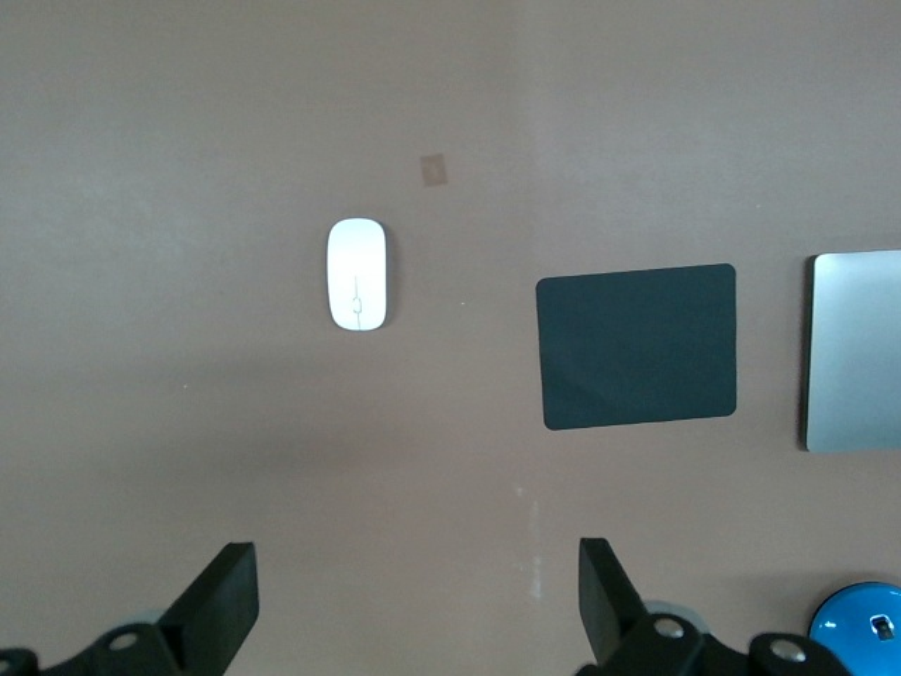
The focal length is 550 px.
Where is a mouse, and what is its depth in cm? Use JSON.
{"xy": [358, 252], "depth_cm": 54.5}
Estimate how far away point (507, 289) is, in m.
0.56
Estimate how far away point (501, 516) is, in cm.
60.0
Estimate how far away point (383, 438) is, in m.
0.59
